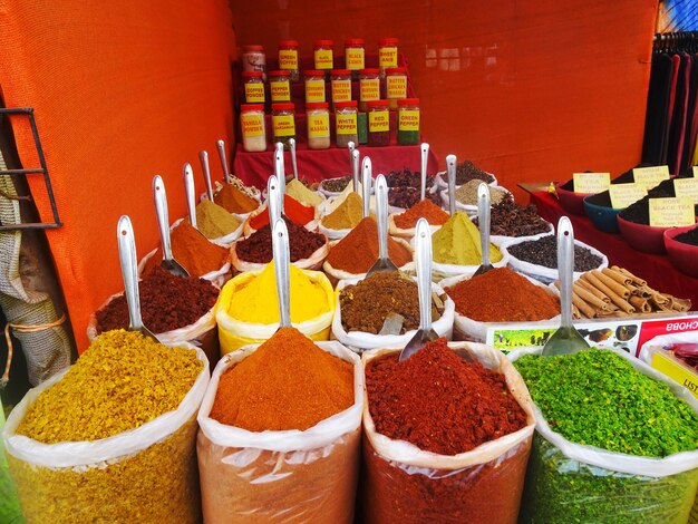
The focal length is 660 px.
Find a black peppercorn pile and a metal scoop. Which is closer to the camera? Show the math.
Black peppercorn pile: at (550, 254), depth ≈ 169.7 cm
Metal scoop: at (424, 291), depth ≈ 118.0 cm
Comparison: 118.0 < 169.7
Closer: metal scoop
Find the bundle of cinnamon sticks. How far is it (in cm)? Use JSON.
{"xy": [619, 296], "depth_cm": 143.7}
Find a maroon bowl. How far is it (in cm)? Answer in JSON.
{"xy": [642, 236], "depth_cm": 178.1}
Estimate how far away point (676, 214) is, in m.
1.752
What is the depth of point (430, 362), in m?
1.075
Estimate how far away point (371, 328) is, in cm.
128.0
